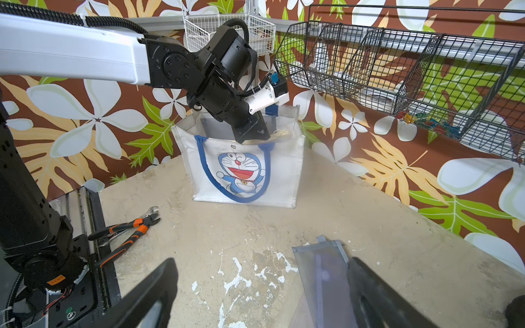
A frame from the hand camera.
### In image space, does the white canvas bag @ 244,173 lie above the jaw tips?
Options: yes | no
yes

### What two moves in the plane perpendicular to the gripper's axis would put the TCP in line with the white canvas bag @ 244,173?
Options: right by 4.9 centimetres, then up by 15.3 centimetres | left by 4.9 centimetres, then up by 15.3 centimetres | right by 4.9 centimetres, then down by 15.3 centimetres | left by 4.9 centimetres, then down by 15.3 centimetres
left by 4.9 centimetres, then down by 15.3 centimetres

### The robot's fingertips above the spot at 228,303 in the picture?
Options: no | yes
yes

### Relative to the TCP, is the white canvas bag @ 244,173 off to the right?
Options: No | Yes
No

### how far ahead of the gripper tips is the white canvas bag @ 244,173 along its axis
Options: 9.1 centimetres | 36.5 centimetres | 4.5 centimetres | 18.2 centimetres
36.5 centimetres

